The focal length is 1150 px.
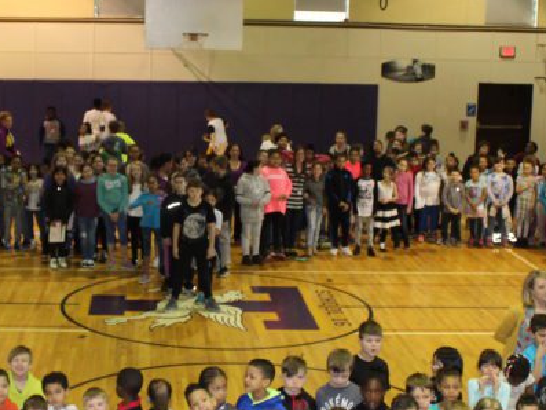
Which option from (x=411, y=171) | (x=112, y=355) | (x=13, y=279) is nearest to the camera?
(x=112, y=355)

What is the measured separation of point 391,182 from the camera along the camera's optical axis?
16428 millimetres

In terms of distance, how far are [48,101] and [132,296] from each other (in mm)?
8385

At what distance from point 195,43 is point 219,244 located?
5.67m

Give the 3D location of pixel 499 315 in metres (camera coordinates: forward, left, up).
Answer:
(13.49, -2.57, -1.26)

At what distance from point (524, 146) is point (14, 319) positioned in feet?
41.5

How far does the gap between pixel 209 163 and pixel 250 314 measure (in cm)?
269

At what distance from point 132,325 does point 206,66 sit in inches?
387

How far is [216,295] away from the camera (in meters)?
13.8

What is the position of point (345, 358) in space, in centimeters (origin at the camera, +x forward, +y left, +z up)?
(749, -46, -98)

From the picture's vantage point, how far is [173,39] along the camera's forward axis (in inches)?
750

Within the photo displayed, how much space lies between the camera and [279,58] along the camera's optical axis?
850 inches

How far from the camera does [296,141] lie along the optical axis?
21.8m

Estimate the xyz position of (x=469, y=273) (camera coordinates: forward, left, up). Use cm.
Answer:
(1562, -258, -90)

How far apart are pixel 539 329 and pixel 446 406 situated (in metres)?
1.55

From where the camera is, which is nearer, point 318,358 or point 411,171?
point 318,358

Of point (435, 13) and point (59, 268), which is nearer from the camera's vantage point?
point (59, 268)

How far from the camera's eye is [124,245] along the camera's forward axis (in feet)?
52.9

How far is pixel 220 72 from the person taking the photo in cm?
2146

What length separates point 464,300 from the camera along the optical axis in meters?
14.1

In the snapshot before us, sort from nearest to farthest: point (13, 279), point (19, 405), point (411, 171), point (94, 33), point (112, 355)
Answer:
point (19, 405), point (112, 355), point (13, 279), point (411, 171), point (94, 33)

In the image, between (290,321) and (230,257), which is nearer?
(290,321)

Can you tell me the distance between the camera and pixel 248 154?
21729 mm
